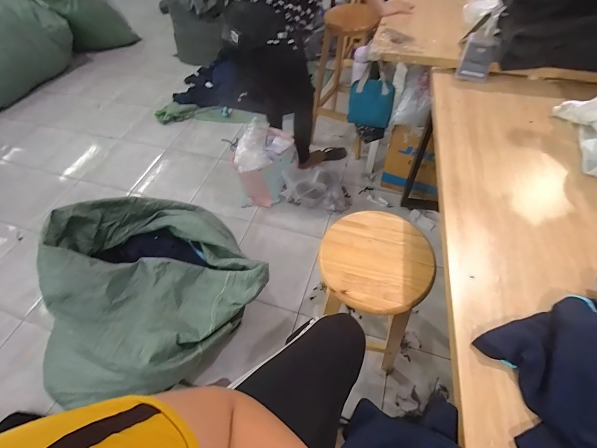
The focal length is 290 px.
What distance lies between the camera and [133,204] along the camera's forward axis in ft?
3.873

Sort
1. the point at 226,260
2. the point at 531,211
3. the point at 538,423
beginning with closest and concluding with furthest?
the point at 538,423 < the point at 531,211 < the point at 226,260

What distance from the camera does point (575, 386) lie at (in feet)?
1.353

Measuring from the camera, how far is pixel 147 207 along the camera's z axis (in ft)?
4.015

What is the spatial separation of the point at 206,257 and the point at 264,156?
611mm

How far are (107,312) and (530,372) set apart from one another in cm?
109.1

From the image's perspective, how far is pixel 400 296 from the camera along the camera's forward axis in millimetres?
689

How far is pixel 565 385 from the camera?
0.416m

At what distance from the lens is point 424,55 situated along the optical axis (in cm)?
95.4

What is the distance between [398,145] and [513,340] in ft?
3.726

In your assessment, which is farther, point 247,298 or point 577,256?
point 247,298

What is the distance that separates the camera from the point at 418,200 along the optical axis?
1.523 meters

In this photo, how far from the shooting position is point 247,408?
0.288 meters

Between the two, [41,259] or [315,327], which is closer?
[315,327]

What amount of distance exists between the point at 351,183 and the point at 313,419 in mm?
1377

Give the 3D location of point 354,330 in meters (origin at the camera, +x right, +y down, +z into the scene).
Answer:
(0.115, 0.217, 0.597)

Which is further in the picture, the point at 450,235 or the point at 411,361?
the point at 411,361

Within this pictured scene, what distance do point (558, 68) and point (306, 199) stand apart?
105.3cm

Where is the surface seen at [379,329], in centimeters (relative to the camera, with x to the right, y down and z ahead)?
(32.0, 41.7, 114.9)

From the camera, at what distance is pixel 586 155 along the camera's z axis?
709 mm

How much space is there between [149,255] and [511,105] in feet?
4.178

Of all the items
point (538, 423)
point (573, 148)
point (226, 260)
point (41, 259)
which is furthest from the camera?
point (226, 260)

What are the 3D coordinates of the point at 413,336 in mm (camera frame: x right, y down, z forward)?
(468, 459, 1185)
